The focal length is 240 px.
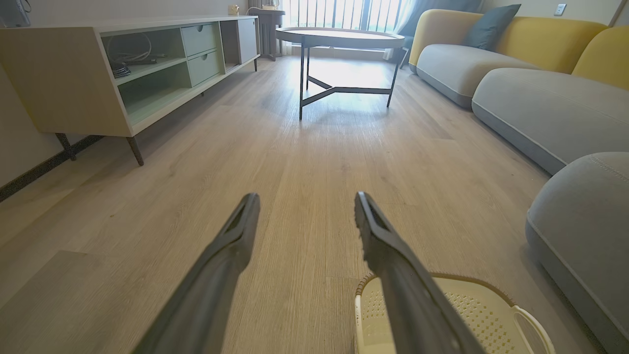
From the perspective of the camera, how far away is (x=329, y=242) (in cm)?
72.3

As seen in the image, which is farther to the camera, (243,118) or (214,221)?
(243,118)

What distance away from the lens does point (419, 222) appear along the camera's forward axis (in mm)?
797

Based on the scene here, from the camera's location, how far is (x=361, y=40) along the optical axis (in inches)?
49.24

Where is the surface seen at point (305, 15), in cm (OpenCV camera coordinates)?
(-9.2, -214.6, 333.8)

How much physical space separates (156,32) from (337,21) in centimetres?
285.9

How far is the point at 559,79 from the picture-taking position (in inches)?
46.37

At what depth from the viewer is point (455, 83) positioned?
1798mm

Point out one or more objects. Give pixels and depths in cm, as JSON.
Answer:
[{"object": "low media cabinet", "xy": [123, 69], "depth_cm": 93.1}, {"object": "round coffee table", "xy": [339, 36], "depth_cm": 126.7}]

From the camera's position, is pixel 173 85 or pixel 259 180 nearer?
pixel 259 180

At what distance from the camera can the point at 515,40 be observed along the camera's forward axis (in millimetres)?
1924

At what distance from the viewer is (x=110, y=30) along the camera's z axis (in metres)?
0.751

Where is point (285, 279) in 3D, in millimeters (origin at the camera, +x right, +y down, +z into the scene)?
(-68, 282, 617)

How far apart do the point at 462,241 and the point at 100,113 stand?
4.304 feet

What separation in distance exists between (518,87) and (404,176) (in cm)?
86.2

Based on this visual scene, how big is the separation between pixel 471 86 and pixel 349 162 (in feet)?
4.089

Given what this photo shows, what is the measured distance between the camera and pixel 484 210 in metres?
0.855
